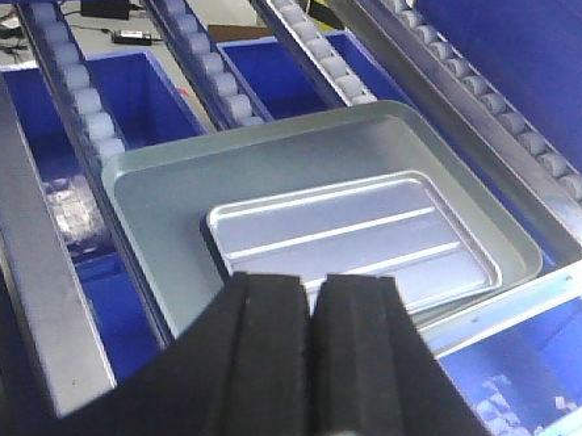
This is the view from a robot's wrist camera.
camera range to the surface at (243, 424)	0.08 metres
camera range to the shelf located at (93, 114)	0.60 metres
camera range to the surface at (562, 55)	0.70 metres
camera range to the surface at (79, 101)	0.60 metres
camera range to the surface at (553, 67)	0.72 metres
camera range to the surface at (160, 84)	1.30 metres
